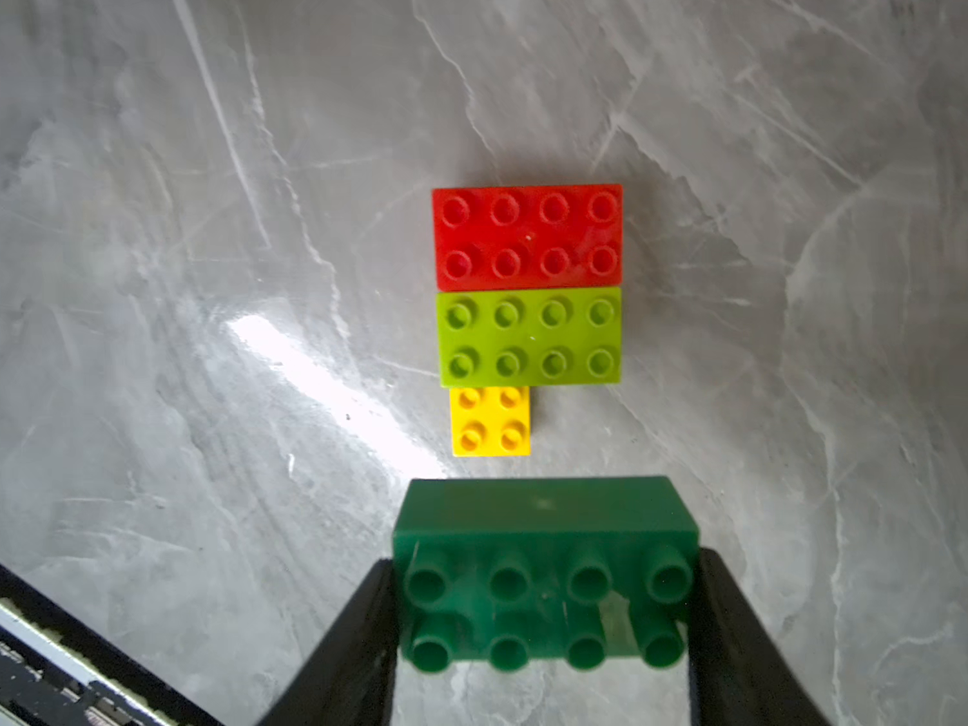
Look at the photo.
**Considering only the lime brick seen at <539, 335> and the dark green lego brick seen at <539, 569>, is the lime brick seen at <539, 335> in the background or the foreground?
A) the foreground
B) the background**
B) the background

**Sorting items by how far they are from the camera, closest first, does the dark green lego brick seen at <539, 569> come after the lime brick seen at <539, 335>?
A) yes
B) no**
B) no

